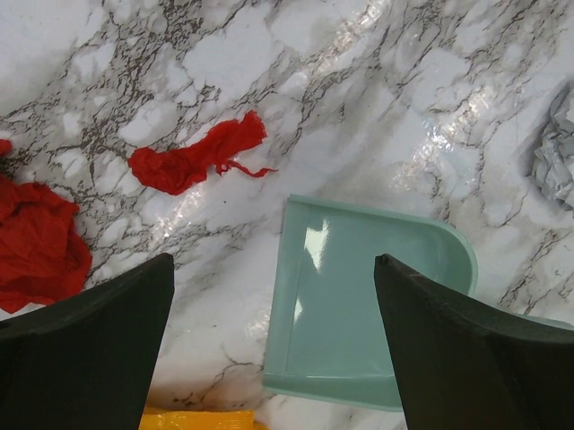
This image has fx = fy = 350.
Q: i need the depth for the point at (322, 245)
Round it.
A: Somewhere near 0.24 metres.
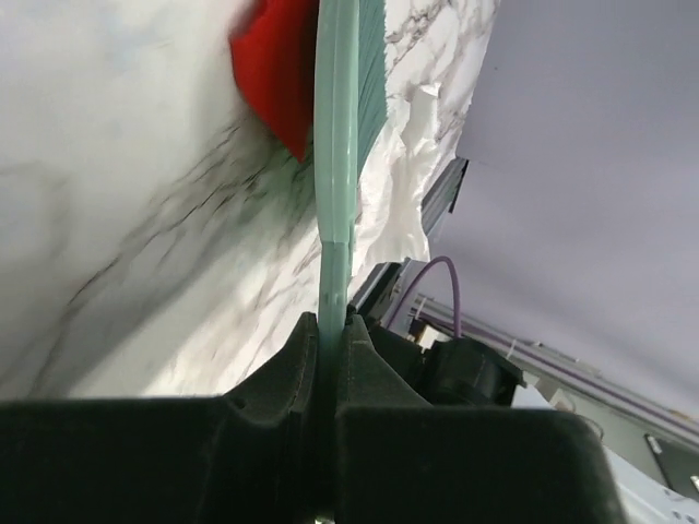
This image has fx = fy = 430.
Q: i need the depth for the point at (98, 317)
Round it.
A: Somewhere near 0.11 metres.
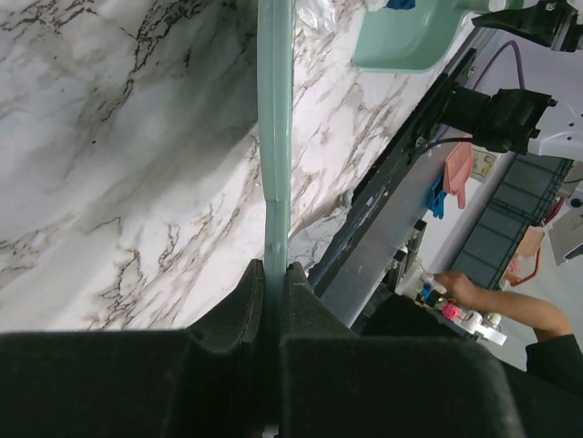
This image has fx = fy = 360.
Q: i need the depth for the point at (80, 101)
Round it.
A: Somewhere near 0.13 metres.
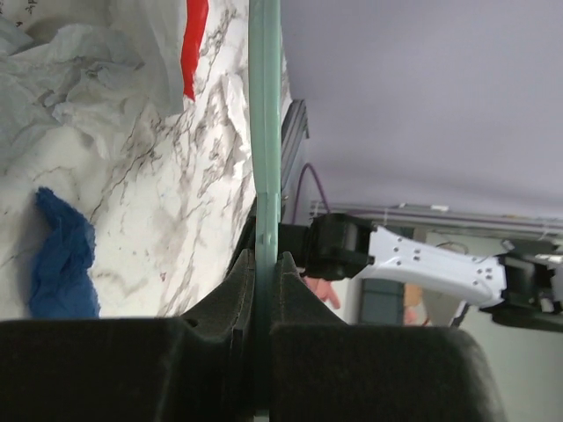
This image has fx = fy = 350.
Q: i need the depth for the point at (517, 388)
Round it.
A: Somewhere near 2.16 metres.
